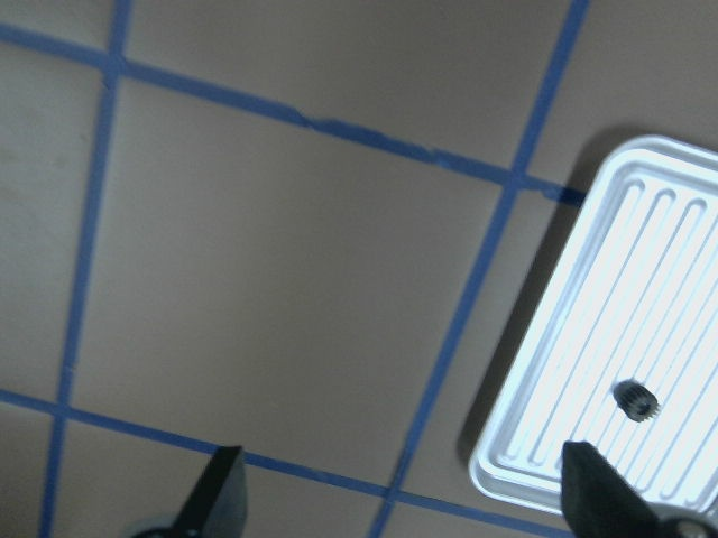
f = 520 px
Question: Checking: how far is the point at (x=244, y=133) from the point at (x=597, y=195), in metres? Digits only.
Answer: 0.210

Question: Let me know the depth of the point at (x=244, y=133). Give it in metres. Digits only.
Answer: 0.303

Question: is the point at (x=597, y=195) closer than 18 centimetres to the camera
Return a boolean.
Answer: false

